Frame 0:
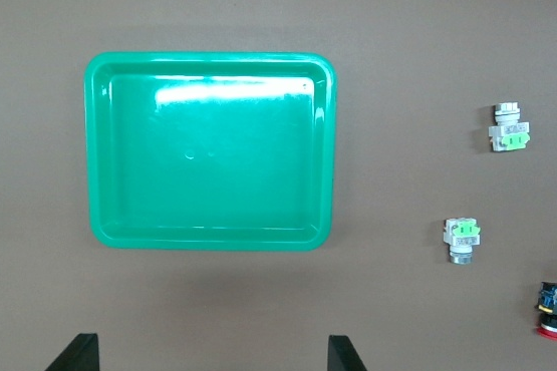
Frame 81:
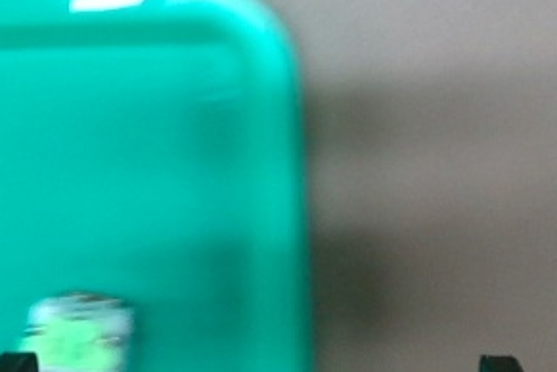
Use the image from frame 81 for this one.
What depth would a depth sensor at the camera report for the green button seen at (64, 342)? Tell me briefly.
Looks like 11.5 in.
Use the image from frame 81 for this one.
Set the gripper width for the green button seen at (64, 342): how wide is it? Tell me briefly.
Just about 0.8 in.
